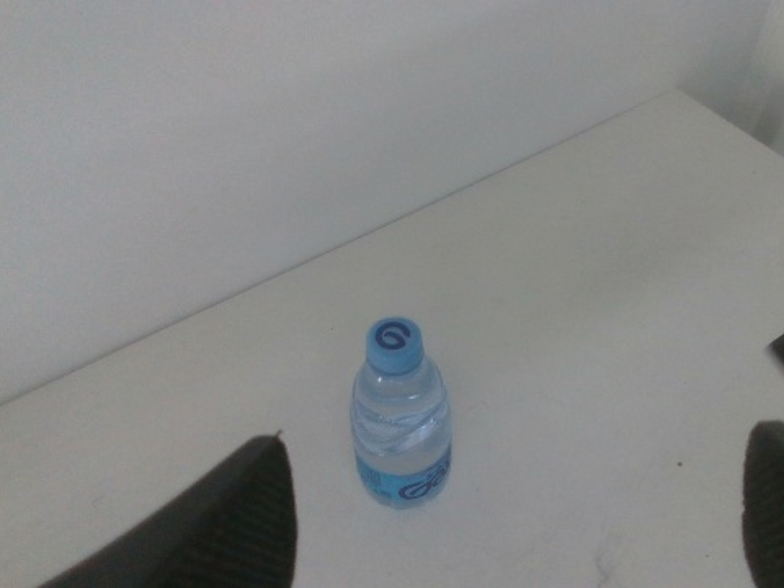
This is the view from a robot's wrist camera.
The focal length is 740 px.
Prompt: Along the line the hand is pointing, how far ahead of the fingertips does the bottle lie (centimeters)? Round it.
Response: 28 cm

Prompt: Left or right of the claw is the bottle?
Response: left

